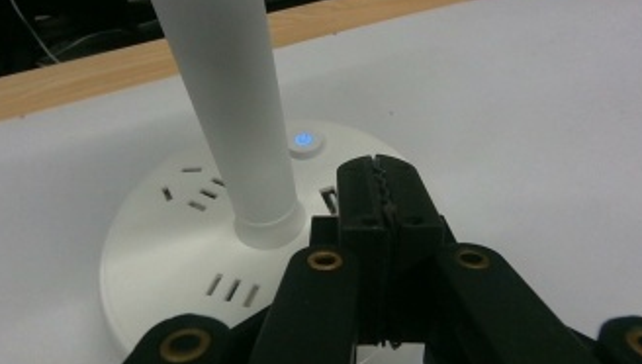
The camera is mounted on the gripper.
The distance separating the lit button at pixel 306,141 and the spot at pixel 429,81 is roughly 11 cm.
The distance between the lens and the lit button at pixel 306,141 is 17 cm.
In camera coordinates, the spot at pixel 558,224 has a depth of 17 cm.
The spot at pixel 165,175 appears at a camera distance of 17 cm.
